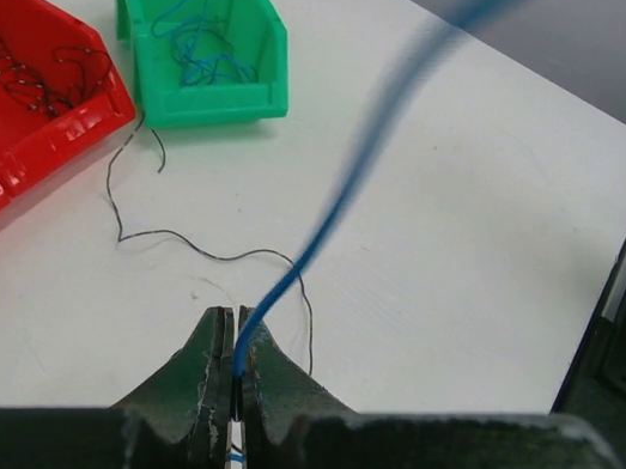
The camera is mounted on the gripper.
Using depth, how far is point [619, 425] from point [508, 332]? Reply in plain English. Just about 94 mm.
How far back from the lens is point [508, 332]? Reply in plain English. About 404 mm from the camera.
ok so point [260, 391] and point [318, 74], which one is further away from the camera in this shot
Reply in plain English. Looks like point [318, 74].
Which sits further from the lens, point [517, 44] or point [619, 425]? Reply in plain English. Farther: point [517, 44]
Please tell me the depth of point [157, 200] as seen from the camera. Reply in plain English. Looks like 384 mm.
Looking at this photo, what's the depth of point [491, 132]? Reply in plain English. Close to 549 mm.
Can you measure point [318, 74] to point [260, 391]? Reply in plain English. That's roughly 486 mm.
how far away is point [157, 200] from point [517, 44]
Reply in plain English. About 528 mm.
